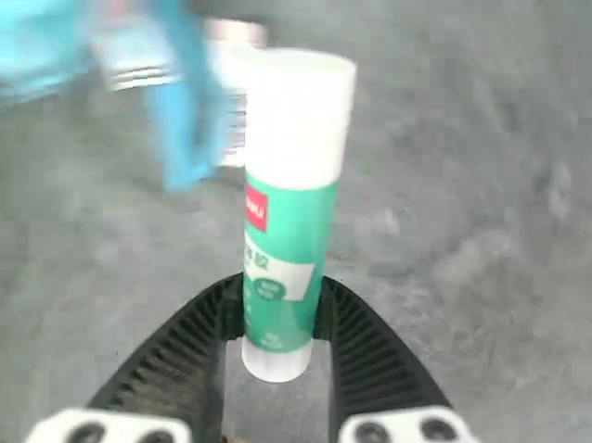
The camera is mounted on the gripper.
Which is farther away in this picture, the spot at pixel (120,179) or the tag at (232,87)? The spot at pixel (120,179) lies farther out.
